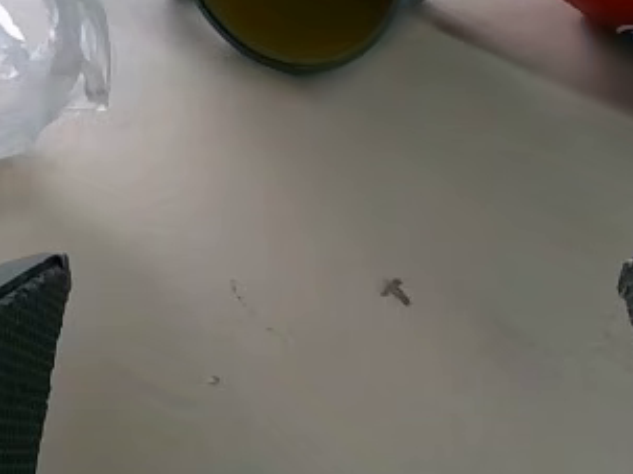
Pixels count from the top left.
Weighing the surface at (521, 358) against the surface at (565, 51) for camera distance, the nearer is the surface at (521, 358).
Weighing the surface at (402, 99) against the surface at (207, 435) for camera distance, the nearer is the surface at (207, 435).
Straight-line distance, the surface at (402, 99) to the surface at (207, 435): 12.0cm.
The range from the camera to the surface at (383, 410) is 14.7cm.
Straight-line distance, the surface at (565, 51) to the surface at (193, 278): 15.6cm.
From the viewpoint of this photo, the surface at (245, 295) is 16.2cm away.
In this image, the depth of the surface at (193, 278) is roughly 16.3cm.
